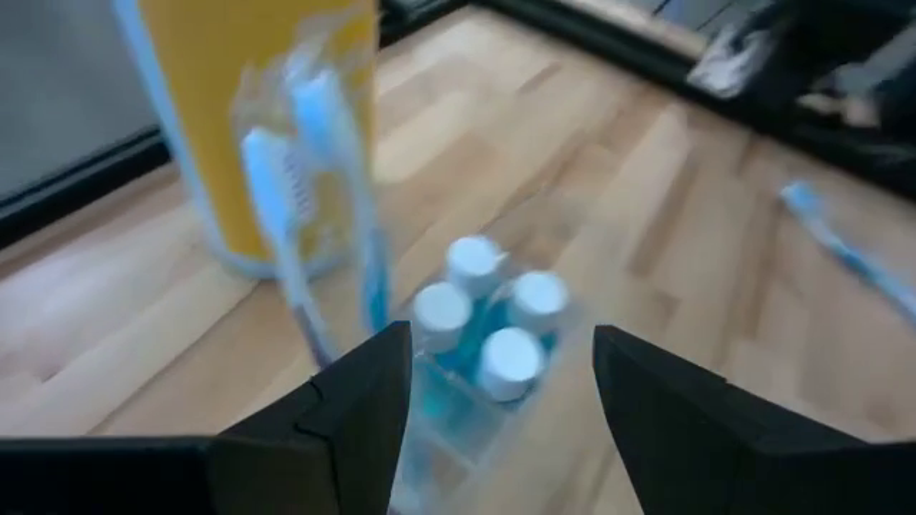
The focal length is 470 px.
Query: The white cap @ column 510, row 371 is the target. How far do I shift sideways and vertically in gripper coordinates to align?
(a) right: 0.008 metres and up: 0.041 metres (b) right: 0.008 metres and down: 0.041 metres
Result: (b)
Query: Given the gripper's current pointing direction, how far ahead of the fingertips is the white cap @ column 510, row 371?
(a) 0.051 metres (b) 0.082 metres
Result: (a)
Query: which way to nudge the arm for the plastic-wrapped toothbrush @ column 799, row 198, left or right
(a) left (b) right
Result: (b)
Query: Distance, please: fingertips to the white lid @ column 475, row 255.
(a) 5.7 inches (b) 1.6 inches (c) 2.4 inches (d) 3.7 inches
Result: (d)
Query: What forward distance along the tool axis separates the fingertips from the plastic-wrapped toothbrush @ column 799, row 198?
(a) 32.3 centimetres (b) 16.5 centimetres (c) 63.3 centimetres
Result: (a)
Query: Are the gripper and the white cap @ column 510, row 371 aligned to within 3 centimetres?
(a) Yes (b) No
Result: (b)
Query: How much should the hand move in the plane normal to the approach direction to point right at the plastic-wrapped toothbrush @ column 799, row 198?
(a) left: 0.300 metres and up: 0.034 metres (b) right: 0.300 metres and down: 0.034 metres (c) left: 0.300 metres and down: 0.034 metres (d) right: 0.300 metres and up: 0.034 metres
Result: (b)
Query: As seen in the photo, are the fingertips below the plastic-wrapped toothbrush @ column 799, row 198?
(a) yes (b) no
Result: (a)
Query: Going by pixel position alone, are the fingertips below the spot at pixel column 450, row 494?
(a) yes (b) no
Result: (b)
